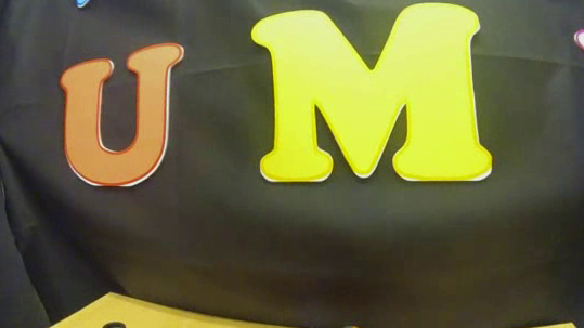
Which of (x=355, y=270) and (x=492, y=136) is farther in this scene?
(x=355, y=270)

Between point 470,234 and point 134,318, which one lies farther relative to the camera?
point 134,318

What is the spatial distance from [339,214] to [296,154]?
5.05 inches

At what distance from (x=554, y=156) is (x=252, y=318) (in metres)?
0.669

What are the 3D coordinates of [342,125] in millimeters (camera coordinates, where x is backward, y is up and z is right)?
(-529, 69, 79)

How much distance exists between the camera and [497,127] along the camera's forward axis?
47.0 cm

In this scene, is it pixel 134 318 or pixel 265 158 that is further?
pixel 134 318

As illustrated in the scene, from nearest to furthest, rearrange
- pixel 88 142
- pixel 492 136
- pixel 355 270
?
pixel 492 136 → pixel 355 270 → pixel 88 142

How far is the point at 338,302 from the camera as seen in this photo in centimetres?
58.1

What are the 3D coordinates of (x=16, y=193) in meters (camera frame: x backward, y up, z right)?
(-0.680, -0.069, -0.703)

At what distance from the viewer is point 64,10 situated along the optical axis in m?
0.659

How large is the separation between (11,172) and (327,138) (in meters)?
0.797

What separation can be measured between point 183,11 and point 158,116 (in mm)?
242

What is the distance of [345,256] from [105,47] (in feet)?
2.209

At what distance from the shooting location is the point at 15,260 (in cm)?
62.7

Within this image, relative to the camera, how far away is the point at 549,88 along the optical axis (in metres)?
0.444

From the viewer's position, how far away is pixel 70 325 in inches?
22.79

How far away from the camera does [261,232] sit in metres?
0.570

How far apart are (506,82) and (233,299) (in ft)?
2.203

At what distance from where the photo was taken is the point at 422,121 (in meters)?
0.499

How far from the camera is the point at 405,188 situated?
511mm

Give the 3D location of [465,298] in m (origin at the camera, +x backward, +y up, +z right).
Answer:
(-0.519, -0.262, 0.315)

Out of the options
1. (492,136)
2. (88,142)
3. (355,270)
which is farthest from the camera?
(88,142)
